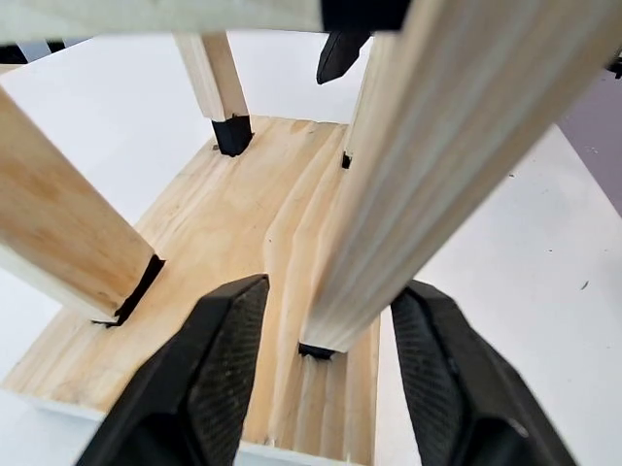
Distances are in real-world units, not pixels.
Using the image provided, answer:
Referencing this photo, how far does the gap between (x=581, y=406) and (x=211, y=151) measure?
275 millimetres

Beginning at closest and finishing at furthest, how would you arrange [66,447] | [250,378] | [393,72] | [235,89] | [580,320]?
[393,72] → [250,378] → [66,447] → [580,320] → [235,89]

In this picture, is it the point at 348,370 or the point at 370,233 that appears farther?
the point at 348,370

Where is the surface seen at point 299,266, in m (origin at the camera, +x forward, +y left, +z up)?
(0.156, 0.011, -0.006)

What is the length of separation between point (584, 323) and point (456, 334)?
0.490 feet

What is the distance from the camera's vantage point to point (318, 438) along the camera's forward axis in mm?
111

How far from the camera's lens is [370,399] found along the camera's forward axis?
11.6cm

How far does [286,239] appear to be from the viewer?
0.17m

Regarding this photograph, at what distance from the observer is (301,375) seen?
11.8 cm

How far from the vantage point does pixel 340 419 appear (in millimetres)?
112

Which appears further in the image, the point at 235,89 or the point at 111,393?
the point at 235,89

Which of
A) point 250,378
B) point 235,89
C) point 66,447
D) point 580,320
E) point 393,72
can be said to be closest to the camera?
point 393,72

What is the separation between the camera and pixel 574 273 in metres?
0.18

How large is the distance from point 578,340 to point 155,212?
9.88 inches

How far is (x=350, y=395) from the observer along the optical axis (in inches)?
4.51

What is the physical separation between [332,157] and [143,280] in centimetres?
15.7

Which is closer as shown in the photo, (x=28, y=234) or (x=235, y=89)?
(x=28, y=234)

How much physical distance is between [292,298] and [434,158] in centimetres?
10.8

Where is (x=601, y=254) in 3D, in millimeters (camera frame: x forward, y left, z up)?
(193, -184, 1)

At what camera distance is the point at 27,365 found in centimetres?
12.3

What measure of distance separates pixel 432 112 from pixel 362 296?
0.05 meters

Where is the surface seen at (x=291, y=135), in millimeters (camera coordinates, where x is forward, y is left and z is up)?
(250, 26, 103)

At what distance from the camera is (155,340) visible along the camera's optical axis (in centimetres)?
12.7
